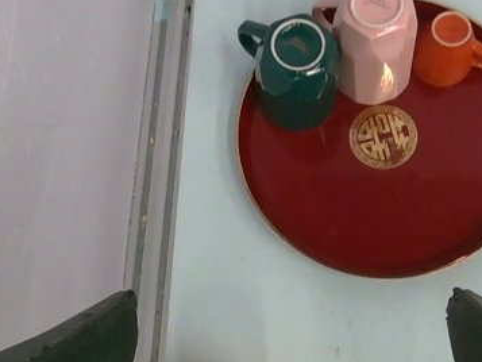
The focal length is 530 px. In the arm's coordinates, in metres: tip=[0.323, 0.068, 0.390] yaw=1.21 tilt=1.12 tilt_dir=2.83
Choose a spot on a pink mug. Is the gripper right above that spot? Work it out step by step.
Pink mug: at (377, 18)
Going straight down, the gripper lands at: (340, 348)
Offset right in the picture ≈ 0.045 m
Offset up in the picture ≈ 0.275 m
Picture right, in the arm's axes = (cos(yaw), sin(yaw)) = (cos(1.21), sin(1.21)) = (0.353, 0.936)
Picture up, in the arm's axes = (-sin(yaw), cos(yaw)) = (-0.936, 0.353)
Move = offset right × picture right + offset up × picture up = 0.045 × (0.353, 0.936) + 0.275 × (-0.936, 0.353) = (-0.242, 0.139) m
Goal = tip + move = (0.323, 0.068) + (-0.242, 0.139) = (0.081, 0.207) m
Distance to move = √((-0.242)² + 0.139²) = 0.279 m
Lined up (within 0.02 m)? 0.279 ≥ 0.02, so no
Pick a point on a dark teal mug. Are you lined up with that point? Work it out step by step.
Dark teal mug: at (296, 52)
Going straight down, the gripper lands at: (340, 348)
Offset right in the picture ≈ -0.026 m
Offset up in the picture ≈ 0.245 m
Picture right, in the arm's axes = (cos(yaw), sin(yaw)) = (cos(1.21), sin(1.21)) = (0.353, 0.936)
Picture up, in the arm's axes = (-sin(yaw), cos(yaw)) = (-0.936, 0.353)
Move = offset right × picture right + offset up × picture up = -0.026 × (0.353, 0.936) + 0.245 × (-0.936, 0.353) = (-0.238, 0.062) m
Goal = tip + move = (0.323, 0.068) + (-0.238, 0.062) = (0.085, 0.130) m
Distance to move = √((-0.238)² + 0.062²) = 0.246 m
Lined up (within 0.02 m)? 0.246 ≥ 0.02, so no
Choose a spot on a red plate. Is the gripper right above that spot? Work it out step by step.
Red plate: at (392, 191)
Going straight down, the gripper lands at: (340, 348)
Offset right in the picture ≈ 0.058 m
Offset up in the picture ≈ 0.156 m
Picture right, in the arm's axes = (cos(yaw), sin(yaw)) = (cos(1.21), sin(1.21)) = (0.353, 0.936)
Picture up, in the arm's axes = (-sin(yaw), cos(yaw)) = (-0.936, 0.353)
Move = offset right × picture right + offset up × picture up = 0.058 × (0.353, 0.936) + 0.156 × (-0.936, 0.353) = (-0.126, 0.109) m
Goal = tip + move = (0.323, 0.068) + (-0.126, 0.109) = (0.197, 0.177) m
Distance to move = √((-0.126)² + 0.109²) = 0.167 m
Lined up (within 0.02 m)? 0.167 ≥ 0.02, so no
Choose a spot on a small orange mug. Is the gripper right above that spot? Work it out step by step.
Small orange mug: at (448, 49)
Going straight down, the gripper lands at: (340, 348)
Offset right in the picture ≈ 0.116 m
Offset up in the picture ≈ 0.280 m
Picture right, in the arm's axes = (cos(yaw), sin(yaw)) = (cos(1.21), sin(1.21)) = (0.353, 0.936)
Picture up, in the arm's axes = (-sin(yaw), cos(yaw)) = (-0.936, 0.353)
Move = offset right × picture right + offset up × picture up = 0.116 × (0.353, 0.936) + 0.280 × (-0.936, 0.353) = (-0.221, 0.207) m
Goal = tip + move = (0.323, 0.068) + (-0.221, 0.207) = (0.102, 0.275) m
Distance to move = √((-0.221)² + 0.207²) = 0.303 m
Lined up (within 0.02 m)? 0.303 ≥ 0.02, so no
